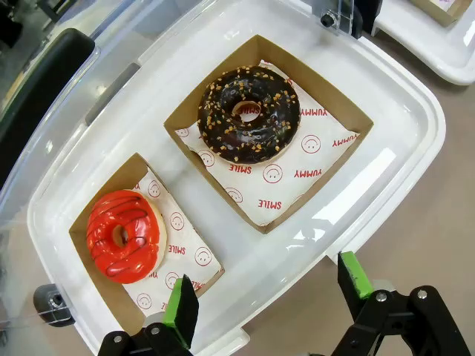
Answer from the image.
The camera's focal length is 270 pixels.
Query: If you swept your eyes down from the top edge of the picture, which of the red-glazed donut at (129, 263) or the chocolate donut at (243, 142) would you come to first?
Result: The chocolate donut
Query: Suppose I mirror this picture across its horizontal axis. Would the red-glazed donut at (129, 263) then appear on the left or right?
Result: Left
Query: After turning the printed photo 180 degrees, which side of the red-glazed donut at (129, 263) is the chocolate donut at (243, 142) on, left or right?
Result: Left
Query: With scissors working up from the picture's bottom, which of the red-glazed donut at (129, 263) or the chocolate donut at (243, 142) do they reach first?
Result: The red-glazed donut
